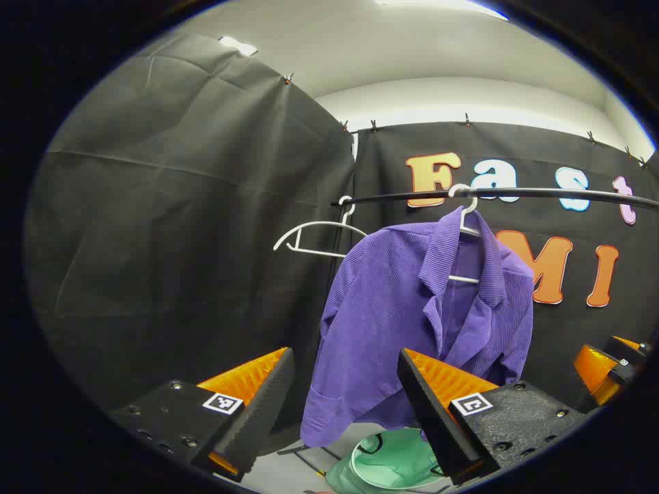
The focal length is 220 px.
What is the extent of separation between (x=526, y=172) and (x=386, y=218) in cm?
75.0

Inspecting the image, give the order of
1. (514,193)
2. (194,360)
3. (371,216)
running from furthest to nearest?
1. (371,216)
2. (194,360)
3. (514,193)

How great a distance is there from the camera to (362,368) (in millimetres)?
372

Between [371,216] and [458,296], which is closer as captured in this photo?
[458,296]

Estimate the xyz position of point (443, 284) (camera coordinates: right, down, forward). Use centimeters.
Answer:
(17.8, 6.7, 30.8)

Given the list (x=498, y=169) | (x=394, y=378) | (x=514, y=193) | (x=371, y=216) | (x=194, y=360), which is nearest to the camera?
(x=514, y=193)

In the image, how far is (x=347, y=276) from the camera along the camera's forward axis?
0.36 meters

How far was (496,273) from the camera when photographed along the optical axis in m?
0.29

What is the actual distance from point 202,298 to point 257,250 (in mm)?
245

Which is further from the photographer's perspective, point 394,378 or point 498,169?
point 498,169

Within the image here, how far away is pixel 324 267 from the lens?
3.143 ft

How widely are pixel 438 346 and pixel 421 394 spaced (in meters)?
0.28

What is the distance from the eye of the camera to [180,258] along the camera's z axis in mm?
462

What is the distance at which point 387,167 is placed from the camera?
1.06m

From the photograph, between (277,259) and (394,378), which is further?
(277,259)

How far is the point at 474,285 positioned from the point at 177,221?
0.68 meters

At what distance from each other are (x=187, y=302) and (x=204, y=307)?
0.06m

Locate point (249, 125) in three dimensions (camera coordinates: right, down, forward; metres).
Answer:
(-0.279, -0.462, 0.598)

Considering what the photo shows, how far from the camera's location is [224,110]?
50.4 cm

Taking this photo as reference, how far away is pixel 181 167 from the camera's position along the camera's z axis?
438 millimetres

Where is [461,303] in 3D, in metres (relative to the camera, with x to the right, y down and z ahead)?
(0.258, 0.127, 0.362)

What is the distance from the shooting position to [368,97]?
6.475 feet

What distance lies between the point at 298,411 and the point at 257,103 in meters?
1.51
